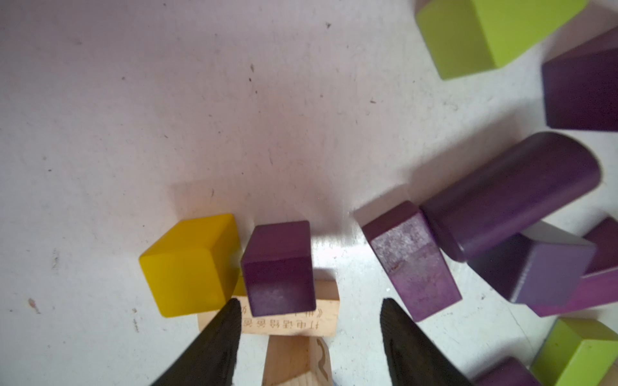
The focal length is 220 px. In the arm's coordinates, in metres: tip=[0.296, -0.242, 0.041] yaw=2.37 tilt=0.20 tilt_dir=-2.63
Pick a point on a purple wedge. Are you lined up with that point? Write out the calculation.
Purple wedge: at (411, 261)
Going straight down, the gripper lands at: (310, 312)
Error right in the image ≈ 0.051 m
Error up in the image ≈ 0.013 m
Image right, in the arm's axes = (cos(yaw), sin(yaw)) = (cos(2.37), sin(2.37)) = (-0.717, 0.697)
Image up, in the arm's axes = (-sin(yaw), cos(yaw)) = (-0.697, -0.717)
Move = error right * image right + error up * image up = 0.051 * (-0.717, 0.697) + 0.013 * (-0.697, -0.717) = (-0.046, 0.026) m
Target = tip + move = (0.296, -0.242) + (-0.046, 0.026) = (0.250, -0.216) m
Length of the move = sqrt((-0.046)^2 + 0.026^2) = 0.053 m
Lined up (within 0.02 m)? 0.053 >= 0.02, so no
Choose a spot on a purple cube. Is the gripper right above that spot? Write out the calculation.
Purple cube: at (277, 267)
Going straight down, the gripper lands at: (310, 312)
Error right in the image ≈ -0.013 m
Error up in the image ≈ 0.022 m
Image right, in the arm's axes = (cos(yaw), sin(yaw)) = (cos(2.37), sin(2.37)) = (-0.717, 0.697)
Image up, in the arm's axes = (-sin(yaw), cos(yaw)) = (-0.697, -0.717)
Move = error right * image right + error up * image up = -0.013 * (-0.717, 0.697) + 0.022 * (-0.697, -0.717) = (-0.006, -0.025) m
Target = tip + move = (0.296, -0.242) + (-0.006, -0.025) = (0.290, -0.267) m
Length of the move = sqrt((-0.006)^2 + (-0.025)^2) = 0.026 m
Lined up (within 0.02 m)? 0.026 >= 0.02, so no
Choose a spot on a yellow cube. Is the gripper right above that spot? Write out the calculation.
Yellow cube: at (191, 264)
Going straight down, the gripper lands at: (310, 312)
Error right in the image ≈ -0.046 m
Error up in the image ≈ 0.025 m
Image right, in the arm's axes = (cos(yaw), sin(yaw)) = (cos(2.37), sin(2.37)) = (-0.717, 0.697)
Image up, in the arm's axes = (-sin(yaw), cos(yaw)) = (-0.697, -0.717)
Move = error right * image right + error up * image up = -0.046 * (-0.717, 0.697) + 0.025 * (-0.697, -0.717) = (0.016, -0.050) m
Target = tip + move = (0.296, -0.242) + (0.016, -0.050) = (0.312, -0.292) m
Length of the move = sqrt(0.016^2 + (-0.050)^2) = 0.052 m
Lined up (within 0.02 m)? 0.052 >= 0.02, so no
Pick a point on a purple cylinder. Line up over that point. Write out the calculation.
Purple cylinder: at (512, 190)
Going straight down, the gripper lands at: (310, 312)
Error right in the image ≈ 0.081 m
Error up in the image ≈ 0.050 m
Image right, in the arm's axes = (cos(yaw), sin(yaw)) = (cos(2.37), sin(2.37)) = (-0.717, 0.697)
Image up, in the arm's axes = (-sin(yaw), cos(yaw)) = (-0.697, -0.717)
Move = error right * image right + error up * image up = 0.081 * (-0.717, 0.697) + 0.050 * (-0.697, -0.717) = (-0.093, 0.021) m
Target = tip + move = (0.296, -0.242) + (-0.093, 0.021) = (0.203, -0.221) m
Length of the move = sqrt((-0.093)^2 + 0.021^2) = 0.095 m
Lined up already (within 0.02 m)? 0.095 >= 0.02, so no
